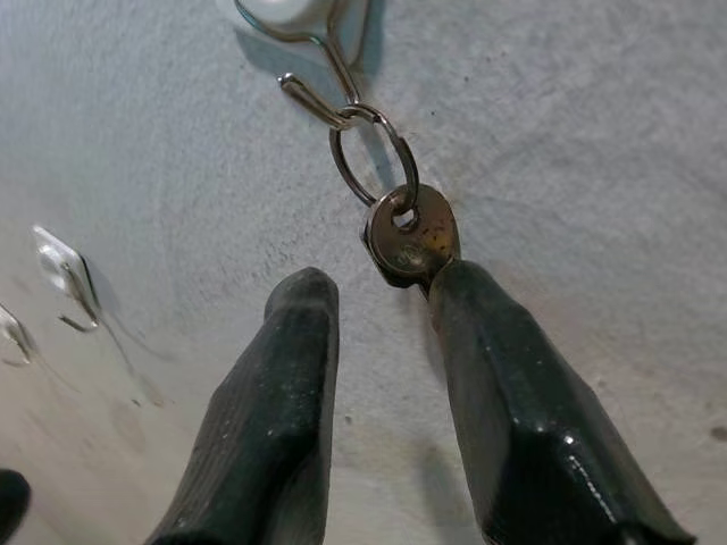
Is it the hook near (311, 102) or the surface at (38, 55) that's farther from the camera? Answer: The surface at (38, 55) is further away.
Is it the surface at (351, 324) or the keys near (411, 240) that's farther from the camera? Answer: The surface at (351, 324) is further away.
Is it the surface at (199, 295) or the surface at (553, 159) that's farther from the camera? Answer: The surface at (199, 295) is further away.
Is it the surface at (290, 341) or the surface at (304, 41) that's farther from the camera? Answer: The surface at (304, 41) is further away.
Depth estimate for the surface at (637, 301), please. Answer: I'd say 9.5 centimetres.
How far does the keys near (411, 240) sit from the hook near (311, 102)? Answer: Straight line: 4.2 centimetres.
